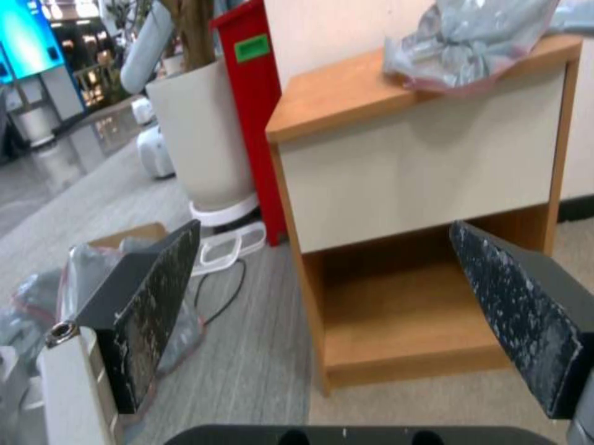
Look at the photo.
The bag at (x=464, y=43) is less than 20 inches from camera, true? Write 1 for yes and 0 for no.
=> 1
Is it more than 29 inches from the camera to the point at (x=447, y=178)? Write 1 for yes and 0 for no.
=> 0
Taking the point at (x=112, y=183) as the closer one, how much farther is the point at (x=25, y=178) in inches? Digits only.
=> 44.9
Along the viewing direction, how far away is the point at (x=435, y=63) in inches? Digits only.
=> 15.4
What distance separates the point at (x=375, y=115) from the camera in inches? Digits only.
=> 15.1
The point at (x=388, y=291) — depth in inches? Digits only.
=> 27.2
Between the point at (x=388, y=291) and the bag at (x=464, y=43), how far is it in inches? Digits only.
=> 16.6
